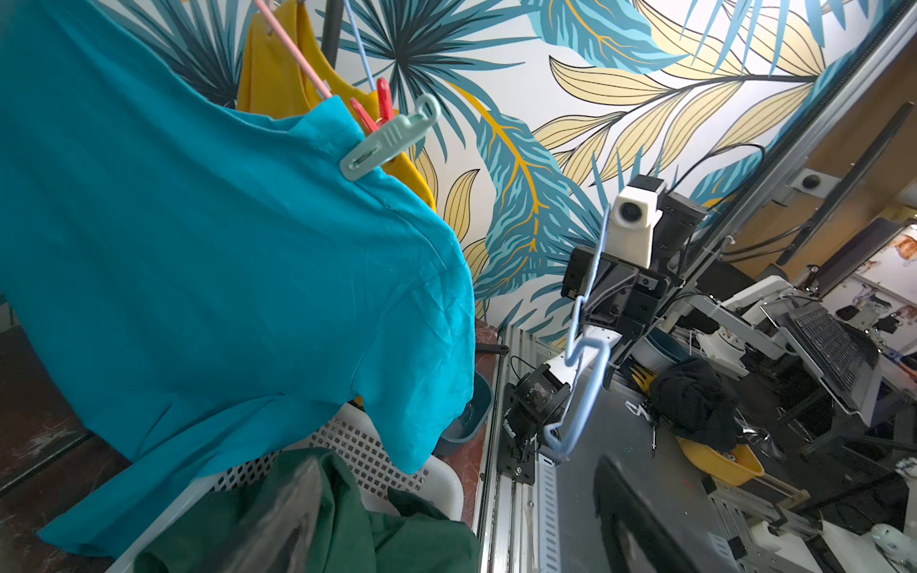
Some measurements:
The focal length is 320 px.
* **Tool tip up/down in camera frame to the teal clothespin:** Up.
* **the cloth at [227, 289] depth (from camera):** 0.276 metres.
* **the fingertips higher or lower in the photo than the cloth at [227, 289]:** Lower.
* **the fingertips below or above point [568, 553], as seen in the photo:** Above.
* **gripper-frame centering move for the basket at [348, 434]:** Left 0.144 metres; down 0.270 metres.
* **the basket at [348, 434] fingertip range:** 0.385 metres.
